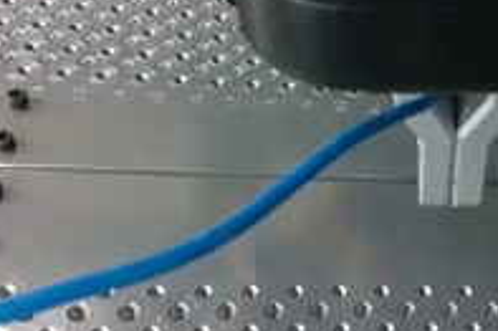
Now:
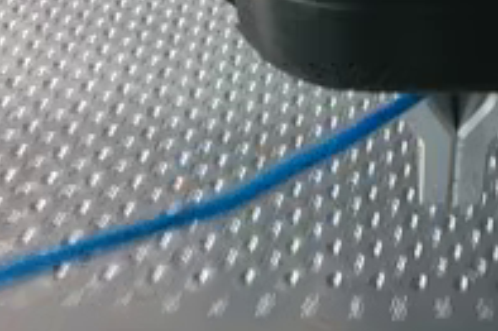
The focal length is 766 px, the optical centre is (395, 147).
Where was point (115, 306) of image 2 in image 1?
[303, 106]
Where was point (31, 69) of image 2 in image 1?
out of view
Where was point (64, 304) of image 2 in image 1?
[267, 103]
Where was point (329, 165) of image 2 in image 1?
hidden
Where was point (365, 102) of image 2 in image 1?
out of view
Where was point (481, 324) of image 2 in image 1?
out of view
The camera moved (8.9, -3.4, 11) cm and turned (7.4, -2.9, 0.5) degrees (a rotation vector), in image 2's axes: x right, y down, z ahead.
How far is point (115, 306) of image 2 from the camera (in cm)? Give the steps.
Same point in image 1: (303, 106)
Lens distortion: small
Without the rotation = (303, 106) rotated by (-7.4, 2.9, -0.5) degrees = (342, 206)
Parallax in x = 342 − 115 = 227 px
Pixels from centre = 342 − 395 = -53 px
Depth = (focal length × move right − pixels from centre × move ahead) / parallax = (766 × 8.9 − (-53) × 11) / 227 = (6817.4 − (-583)) / 227 = 7400.4 / 227 = 32.6 cm
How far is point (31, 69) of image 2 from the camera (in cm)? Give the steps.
Same point in image 1: out of view, so can't triangulate
Estimated depth ≈ 45.1 cm
